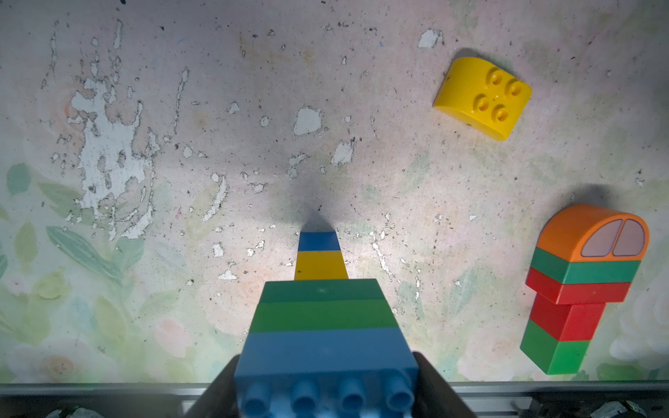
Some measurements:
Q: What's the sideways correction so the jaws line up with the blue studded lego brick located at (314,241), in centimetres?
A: 1 cm to the left.
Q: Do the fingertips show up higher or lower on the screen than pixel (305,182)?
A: Lower.
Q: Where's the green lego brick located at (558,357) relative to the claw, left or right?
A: Right.
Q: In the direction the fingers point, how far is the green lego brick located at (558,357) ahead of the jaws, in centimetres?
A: 8 cm.
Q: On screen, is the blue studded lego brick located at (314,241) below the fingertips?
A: No.
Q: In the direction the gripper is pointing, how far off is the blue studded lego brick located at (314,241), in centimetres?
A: 9 cm.
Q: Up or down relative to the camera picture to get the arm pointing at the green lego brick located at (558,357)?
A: Down.
